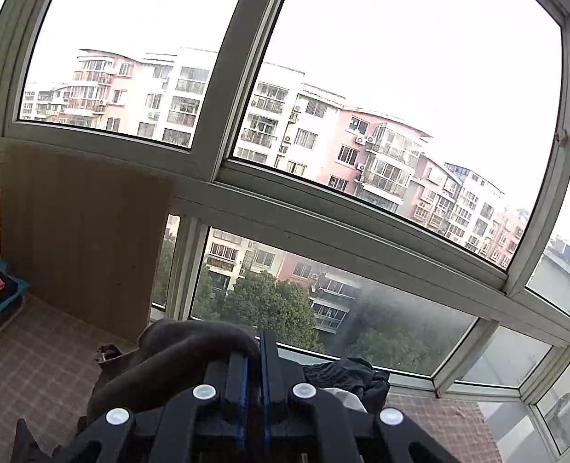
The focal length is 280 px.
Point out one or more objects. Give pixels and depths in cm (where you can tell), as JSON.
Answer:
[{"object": "sweatshirt", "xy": [185, 346]}, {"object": "wooden board", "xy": [79, 241], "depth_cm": 52.4}]

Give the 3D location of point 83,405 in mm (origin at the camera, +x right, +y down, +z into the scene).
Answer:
(-407, 349, 385)

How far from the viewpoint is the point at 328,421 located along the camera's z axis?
6.2 centimetres

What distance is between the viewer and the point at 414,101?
512mm

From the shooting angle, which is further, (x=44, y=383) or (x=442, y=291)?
(x=442, y=291)

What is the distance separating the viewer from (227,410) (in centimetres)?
7.0

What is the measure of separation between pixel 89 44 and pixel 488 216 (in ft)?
3.522

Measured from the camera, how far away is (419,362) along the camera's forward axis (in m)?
0.791

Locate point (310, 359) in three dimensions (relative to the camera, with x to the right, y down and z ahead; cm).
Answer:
(7.9, 36.5, 75.6)

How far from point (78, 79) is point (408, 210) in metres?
0.850

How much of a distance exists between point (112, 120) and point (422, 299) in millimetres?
906

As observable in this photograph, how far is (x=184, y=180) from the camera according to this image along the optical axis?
1.760 feet

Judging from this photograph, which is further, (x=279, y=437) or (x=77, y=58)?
(x=77, y=58)

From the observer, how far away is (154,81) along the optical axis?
0.496 meters

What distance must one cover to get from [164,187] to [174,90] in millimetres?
211

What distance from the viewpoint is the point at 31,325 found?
0.478 meters

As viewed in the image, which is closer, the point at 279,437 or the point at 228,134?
the point at 279,437

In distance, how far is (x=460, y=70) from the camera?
1.536ft
